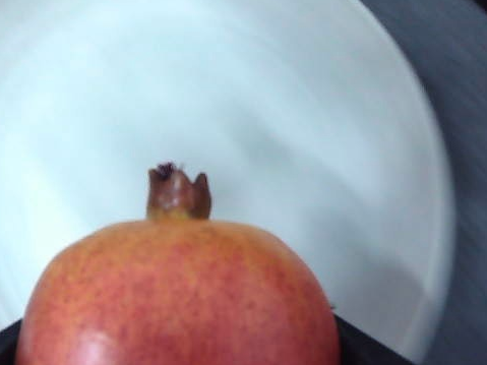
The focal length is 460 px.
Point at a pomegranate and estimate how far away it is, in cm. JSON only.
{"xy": [180, 344], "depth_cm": 8.0}
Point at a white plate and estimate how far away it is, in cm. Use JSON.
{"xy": [71, 84], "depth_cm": 19.7}
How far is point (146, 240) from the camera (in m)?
0.094
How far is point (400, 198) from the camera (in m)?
0.181
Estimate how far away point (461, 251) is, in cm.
17.8
